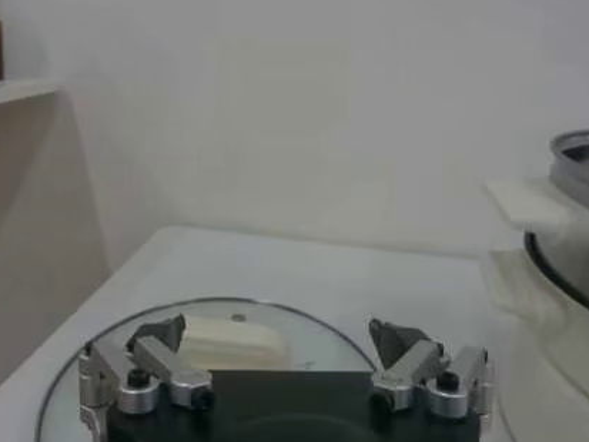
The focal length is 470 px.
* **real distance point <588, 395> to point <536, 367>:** 4.2 cm
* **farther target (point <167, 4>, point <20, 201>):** point <20, 201>
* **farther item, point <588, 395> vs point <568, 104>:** point <568, 104>
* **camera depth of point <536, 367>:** 34.7 cm
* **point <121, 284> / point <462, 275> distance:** 42.7 cm
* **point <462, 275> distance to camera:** 61.3 cm
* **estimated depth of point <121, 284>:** 56.0 cm
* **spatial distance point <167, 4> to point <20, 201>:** 41.1 cm
